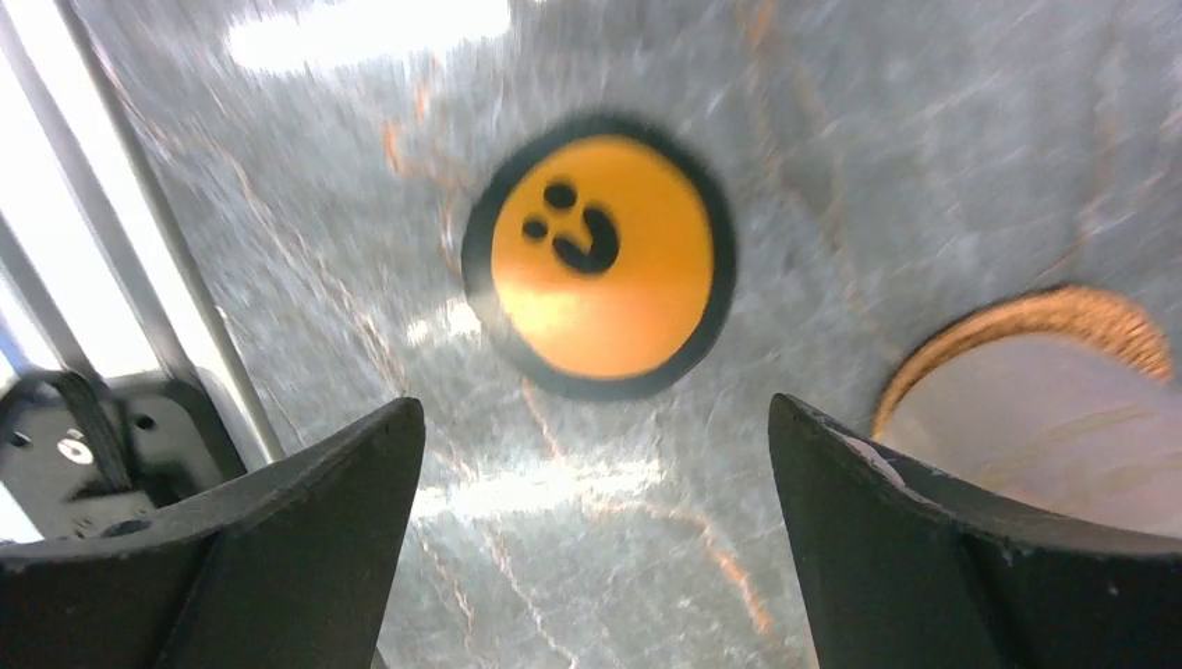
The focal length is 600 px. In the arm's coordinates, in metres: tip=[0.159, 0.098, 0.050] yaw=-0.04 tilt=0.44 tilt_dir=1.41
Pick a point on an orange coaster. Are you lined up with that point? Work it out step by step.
Orange coaster: at (1076, 312)
Where the gripper would land: (584, 332)
Error right in the image: about 0.157 m
Error up in the image: about 0.005 m
Image right, in the arm's axes = (cos(yaw), sin(yaw)) = (cos(-0.04), sin(-0.04)) = (0.999, -0.040)
Image up, in the arm's axes = (-sin(yaw), cos(yaw)) = (0.040, 0.999)
Move = error right * image right + error up * image up = 0.157 * (0.999, -0.040) + 0.005 * (0.040, 0.999) = (0.157, -0.001) m
Target = tip + move = (0.159, 0.098) + (0.157, -0.001) = (0.316, 0.097) m
Distance to move = sqrt(0.157^2 + (-0.001)^2) = 0.157 m
Lined up (within 0.02 m)? 0.157 >= 0.02, so no
